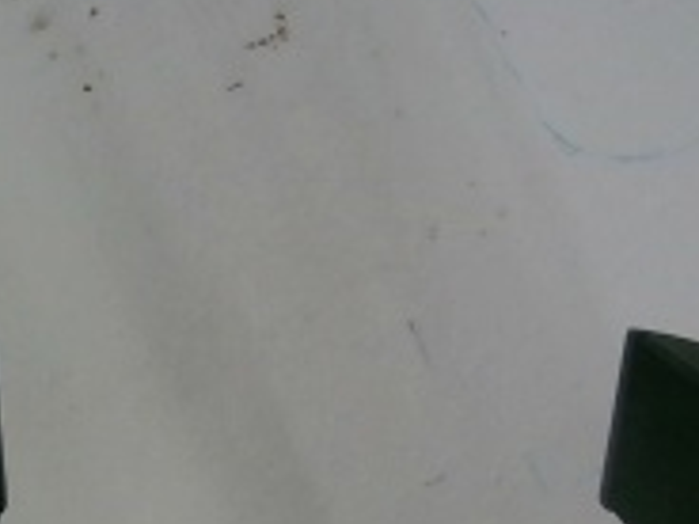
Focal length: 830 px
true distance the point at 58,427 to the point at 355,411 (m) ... 0.083
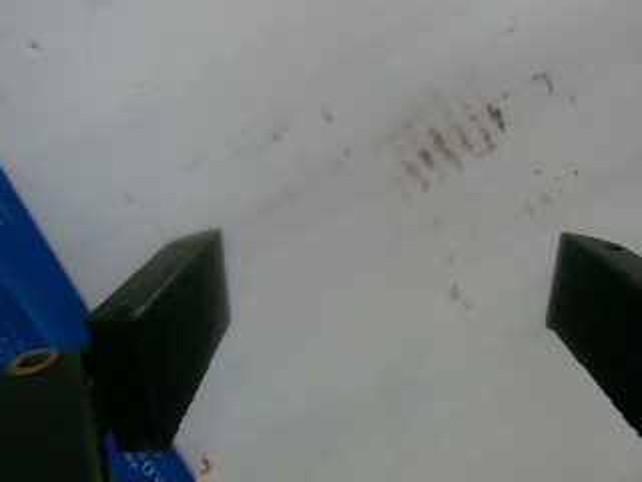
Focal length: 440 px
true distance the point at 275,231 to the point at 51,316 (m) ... 0.129
